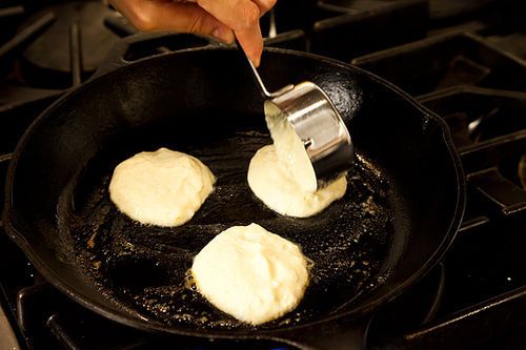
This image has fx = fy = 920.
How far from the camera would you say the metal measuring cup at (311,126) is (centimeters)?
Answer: Somewhere near 57.4 cm.
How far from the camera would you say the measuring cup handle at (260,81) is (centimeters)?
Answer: Somewhere near 59.3 cm.
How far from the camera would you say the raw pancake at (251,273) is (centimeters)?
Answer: Somewhere near 55.3 cm.
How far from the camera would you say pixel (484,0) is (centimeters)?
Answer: Somewhere near 79.2 cm.
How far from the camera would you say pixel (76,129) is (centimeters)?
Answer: Somewhere near 62.9 cm.
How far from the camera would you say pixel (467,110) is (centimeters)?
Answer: Somewhere near 67.3 cm.
